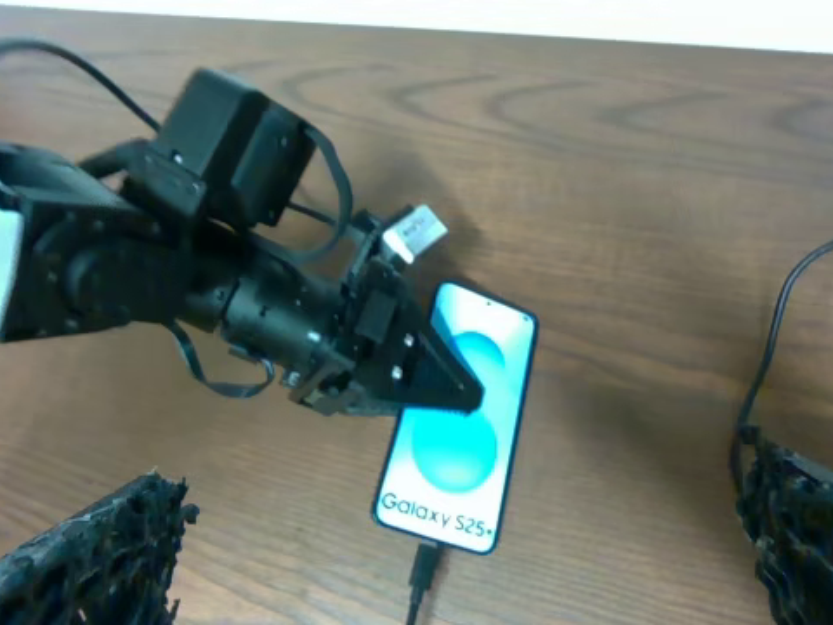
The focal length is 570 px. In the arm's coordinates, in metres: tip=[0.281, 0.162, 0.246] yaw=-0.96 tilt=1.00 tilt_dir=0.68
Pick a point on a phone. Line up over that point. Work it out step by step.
Phone: at (452, 452)
Spot straight below the gripper: (493, 622)
Error right in the picture ≈ -0.021 m
Error up in the picture ≈ 0.090 m
Picture right, in the arm's axes = (cos(yaw), sin(yaw)) = (cos(-0.96), sin(-0.96)) = (0.574, -0.819)
Picture up, in the arm's axes = (-sin(yaw), cos(yaw)) = (0.819, 0.574)
Move = error right × picture right + error up × picture up = -0.021 × (0.574, -0.819) + 0.090 × (0.819, 0.574) = (0.062, 0.069) m
New position = tip + move = (0.281, 0.162) + (0.062, 0.069) = (0.343, 0.231) m
Length of the move = √(0.062² + 0.069²) = 0.093 m
Lined up before the move (within 0.02 m)? 0.093 ≥ 0.02, so no
